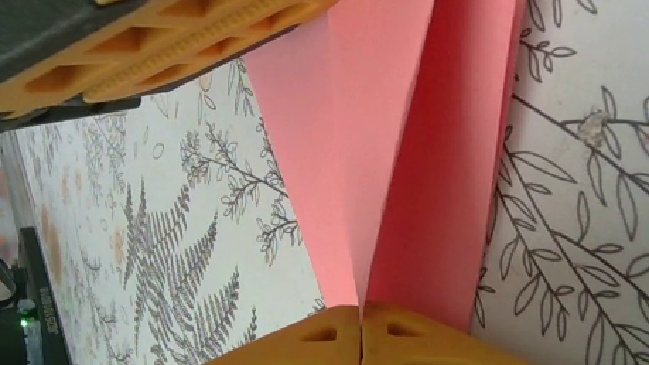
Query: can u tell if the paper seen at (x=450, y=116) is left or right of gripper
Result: Right.
